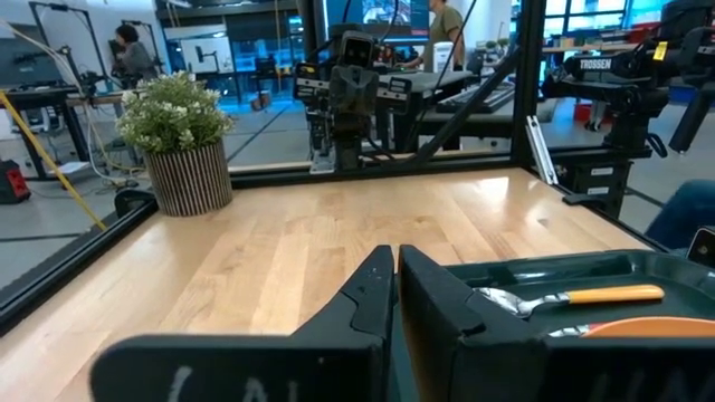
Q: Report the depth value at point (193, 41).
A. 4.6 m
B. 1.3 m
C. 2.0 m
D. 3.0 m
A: A. 4.6 m
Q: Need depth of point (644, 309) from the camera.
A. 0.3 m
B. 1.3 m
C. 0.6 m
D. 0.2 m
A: A. 0.3 m
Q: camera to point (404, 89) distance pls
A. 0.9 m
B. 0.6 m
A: B. 0.6 m
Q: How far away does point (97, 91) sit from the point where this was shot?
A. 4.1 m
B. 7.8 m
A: A. 4.1 m
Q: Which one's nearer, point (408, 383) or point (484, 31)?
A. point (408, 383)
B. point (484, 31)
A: A. point (408, 383)
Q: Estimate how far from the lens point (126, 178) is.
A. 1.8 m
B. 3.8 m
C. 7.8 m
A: B. 3.8 m
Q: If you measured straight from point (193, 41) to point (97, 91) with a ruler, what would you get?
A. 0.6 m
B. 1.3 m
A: B. 1.3 m
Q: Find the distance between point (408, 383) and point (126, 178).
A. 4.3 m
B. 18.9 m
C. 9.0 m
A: A. 4.3 m
